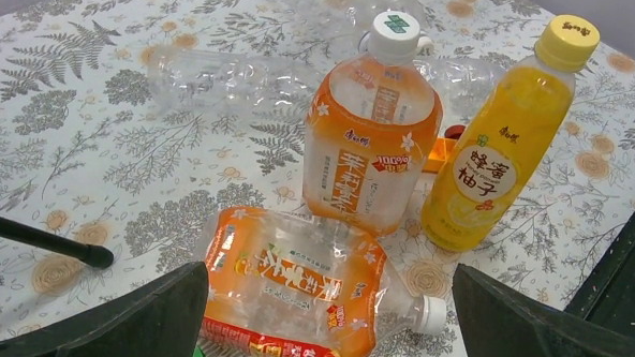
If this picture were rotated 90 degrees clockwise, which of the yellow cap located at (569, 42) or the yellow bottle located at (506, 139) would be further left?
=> The yellow bottle.
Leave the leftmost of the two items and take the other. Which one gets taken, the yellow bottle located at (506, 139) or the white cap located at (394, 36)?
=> The yellow bottle.
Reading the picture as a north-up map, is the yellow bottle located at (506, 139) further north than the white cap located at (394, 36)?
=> No.
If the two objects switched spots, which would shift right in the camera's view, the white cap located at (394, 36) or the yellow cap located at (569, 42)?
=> The white cap.
